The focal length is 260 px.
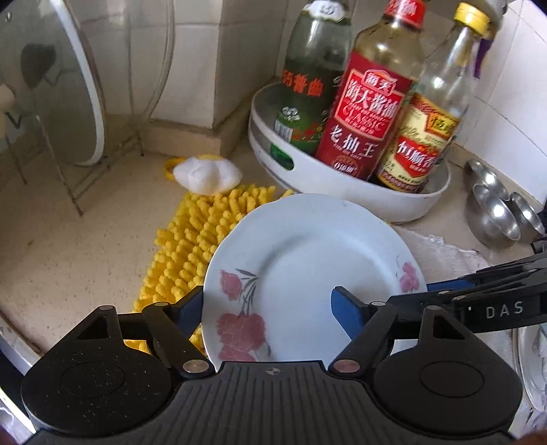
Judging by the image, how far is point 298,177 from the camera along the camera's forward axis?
0.259 metres

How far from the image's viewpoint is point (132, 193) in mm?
251

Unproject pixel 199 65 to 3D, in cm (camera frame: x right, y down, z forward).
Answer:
(-7.7, -17.5, 22.1)

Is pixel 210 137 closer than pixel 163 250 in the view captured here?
No

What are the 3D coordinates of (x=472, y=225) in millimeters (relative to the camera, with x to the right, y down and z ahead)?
(299, -10, 298)

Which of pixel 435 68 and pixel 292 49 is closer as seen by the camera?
pixel 435 68

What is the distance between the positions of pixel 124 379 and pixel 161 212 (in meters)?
0.214

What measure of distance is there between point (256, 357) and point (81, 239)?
204 mm

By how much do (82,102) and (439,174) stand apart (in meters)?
0.449

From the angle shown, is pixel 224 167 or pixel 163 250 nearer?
pixel 163 250

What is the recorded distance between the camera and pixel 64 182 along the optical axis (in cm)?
19.0

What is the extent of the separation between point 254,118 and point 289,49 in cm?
9.7

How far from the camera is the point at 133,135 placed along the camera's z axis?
0.263 m

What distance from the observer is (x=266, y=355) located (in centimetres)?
13.7

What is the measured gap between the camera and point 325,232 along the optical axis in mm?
173

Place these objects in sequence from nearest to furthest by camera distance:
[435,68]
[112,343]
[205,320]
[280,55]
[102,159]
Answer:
[112,343], [205,320], [435,68], [102,159], [280,55]

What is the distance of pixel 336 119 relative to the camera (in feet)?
0.671

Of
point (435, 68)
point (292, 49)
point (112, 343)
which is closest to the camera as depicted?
point (112, 343)

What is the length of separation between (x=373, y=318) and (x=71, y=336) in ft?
0.358

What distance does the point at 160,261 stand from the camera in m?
0.186

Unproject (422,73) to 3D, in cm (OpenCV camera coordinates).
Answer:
(12.6, -13.3, 15.6)

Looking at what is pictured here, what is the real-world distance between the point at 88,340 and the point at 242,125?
0.318 meters

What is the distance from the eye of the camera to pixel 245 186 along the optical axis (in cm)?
25.8
